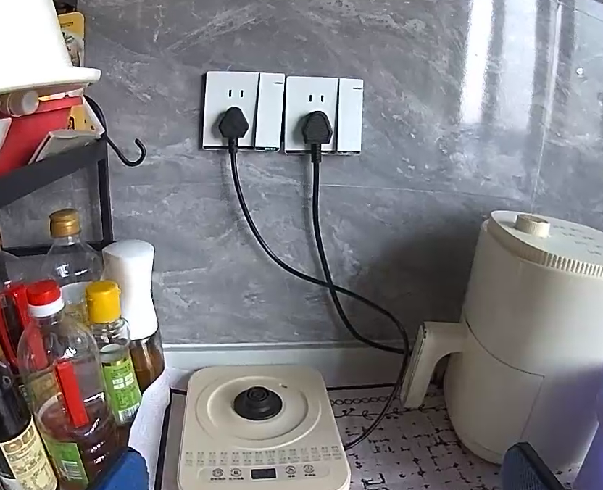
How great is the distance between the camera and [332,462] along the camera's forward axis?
406 millimetres

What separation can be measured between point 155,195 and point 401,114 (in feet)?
0.988

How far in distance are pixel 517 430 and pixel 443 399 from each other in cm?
15.7

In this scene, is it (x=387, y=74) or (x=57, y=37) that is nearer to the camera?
(x=57, y=37)

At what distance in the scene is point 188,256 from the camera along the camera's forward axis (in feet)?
1.736

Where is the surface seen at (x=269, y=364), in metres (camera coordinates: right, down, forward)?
(-0.042, 0.156, 0.568)

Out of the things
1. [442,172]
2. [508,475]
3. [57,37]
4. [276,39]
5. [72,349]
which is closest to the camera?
[508,475]

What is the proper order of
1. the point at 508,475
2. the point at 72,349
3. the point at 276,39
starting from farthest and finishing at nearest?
the point at 276,39, the point at 72,349, the point at 508,475

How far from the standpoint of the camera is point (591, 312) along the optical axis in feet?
1.152

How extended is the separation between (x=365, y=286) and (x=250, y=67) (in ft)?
1.006

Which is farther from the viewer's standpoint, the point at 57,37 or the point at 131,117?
the point at 131,117

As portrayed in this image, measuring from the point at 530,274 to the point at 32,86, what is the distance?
399 mm

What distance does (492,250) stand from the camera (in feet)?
1.421

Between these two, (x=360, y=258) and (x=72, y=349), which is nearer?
(x=72, y=349)

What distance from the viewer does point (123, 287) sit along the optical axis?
0.448 metres

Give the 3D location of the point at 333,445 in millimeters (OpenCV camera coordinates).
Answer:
(32, 208, 432)

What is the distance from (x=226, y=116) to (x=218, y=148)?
3.9 cm

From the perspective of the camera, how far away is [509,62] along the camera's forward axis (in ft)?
1.637

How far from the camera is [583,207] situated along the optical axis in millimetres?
576

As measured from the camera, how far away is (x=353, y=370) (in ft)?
1.921

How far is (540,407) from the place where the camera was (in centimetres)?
38.6

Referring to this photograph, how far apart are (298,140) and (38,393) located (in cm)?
37.2

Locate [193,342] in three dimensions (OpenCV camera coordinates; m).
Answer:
(-0.144, 0.125, 0.566)
